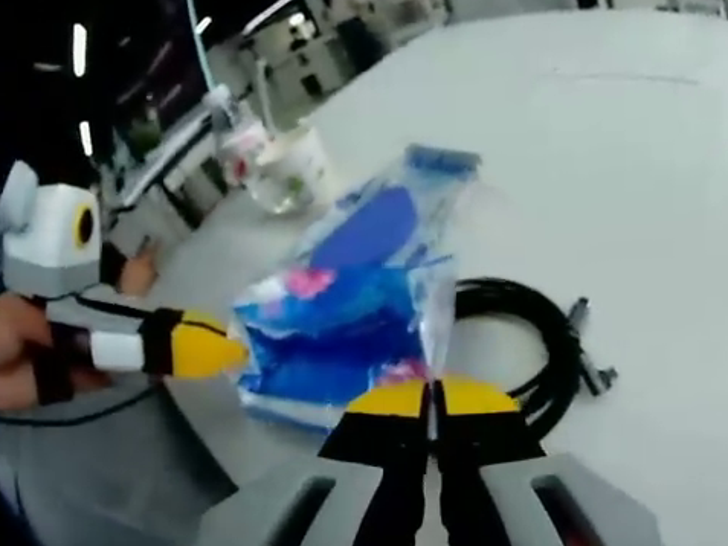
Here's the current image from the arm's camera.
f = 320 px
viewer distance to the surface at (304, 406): 0.160 metres.
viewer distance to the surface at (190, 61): 0.442 metres.
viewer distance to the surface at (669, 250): 0.134 metres.
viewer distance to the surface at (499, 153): 0.274 metres.
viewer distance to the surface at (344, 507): 0.052 metres.
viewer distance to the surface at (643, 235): 0.151 metres.
